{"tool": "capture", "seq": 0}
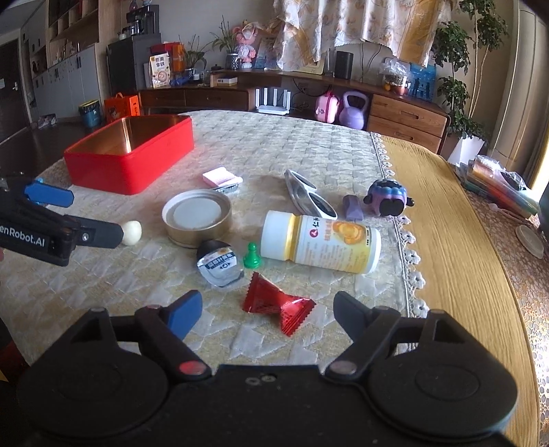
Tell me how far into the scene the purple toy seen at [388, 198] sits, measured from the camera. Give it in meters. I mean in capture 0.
Maybe 0.273 m.
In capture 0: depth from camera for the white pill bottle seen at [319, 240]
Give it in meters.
Estimated at 0.210 m.
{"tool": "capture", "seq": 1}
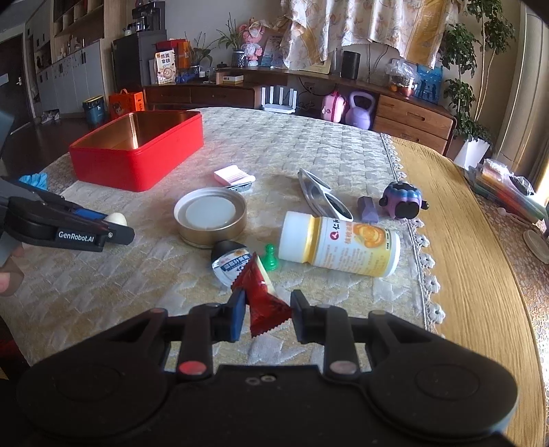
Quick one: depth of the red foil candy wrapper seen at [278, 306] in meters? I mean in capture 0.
0.182 m.
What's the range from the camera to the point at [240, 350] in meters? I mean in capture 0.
Looks like 0.174 m.
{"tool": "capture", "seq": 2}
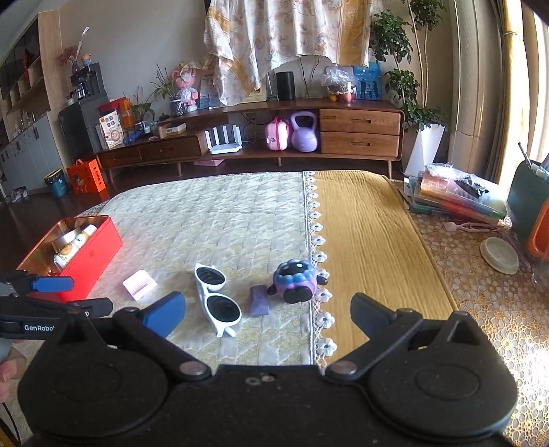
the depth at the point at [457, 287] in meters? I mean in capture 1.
0.215 m.
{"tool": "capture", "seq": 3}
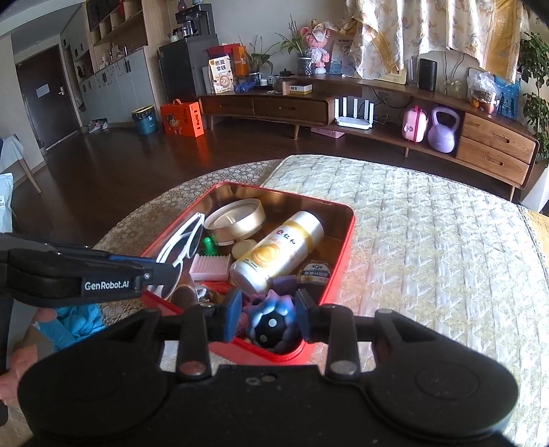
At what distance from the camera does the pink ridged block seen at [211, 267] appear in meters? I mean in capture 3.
0.269 m, roughly.
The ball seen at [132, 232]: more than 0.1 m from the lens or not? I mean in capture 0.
yes
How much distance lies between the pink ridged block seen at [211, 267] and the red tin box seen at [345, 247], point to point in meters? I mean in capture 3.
Roughly 0.140 m in a straight line.
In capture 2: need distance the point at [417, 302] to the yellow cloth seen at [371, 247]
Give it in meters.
That's roughly 0.111 m.
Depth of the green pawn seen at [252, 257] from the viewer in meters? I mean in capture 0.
It's roughly 0.231 m from the lens.
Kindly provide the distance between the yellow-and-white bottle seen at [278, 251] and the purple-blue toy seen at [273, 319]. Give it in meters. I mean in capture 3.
Somewhere around 0.077 m.
